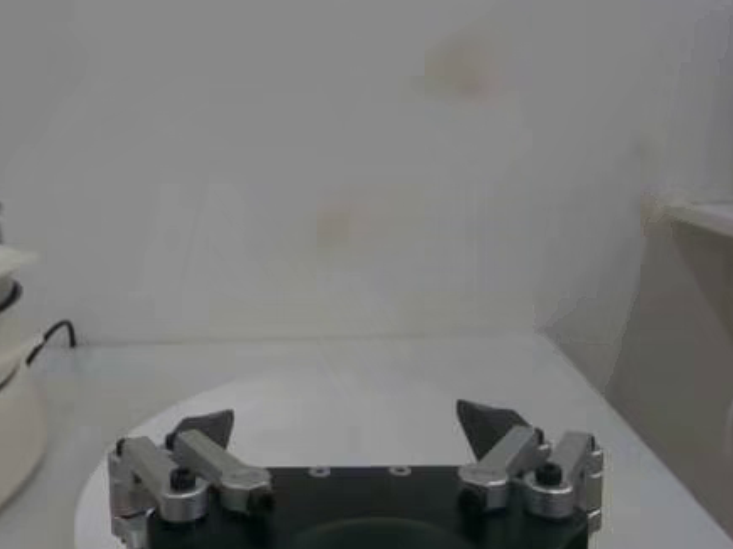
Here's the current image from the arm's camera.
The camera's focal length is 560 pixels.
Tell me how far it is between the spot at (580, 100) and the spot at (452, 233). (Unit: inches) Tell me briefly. Roughly 8.0 inches in a straight line.
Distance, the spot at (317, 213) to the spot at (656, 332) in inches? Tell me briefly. Looks like 17.9 inches.
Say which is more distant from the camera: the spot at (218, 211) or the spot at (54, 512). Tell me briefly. My answer is the spot at (218, 211).
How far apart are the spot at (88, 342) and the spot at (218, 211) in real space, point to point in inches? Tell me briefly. It's about 10.2 inches.
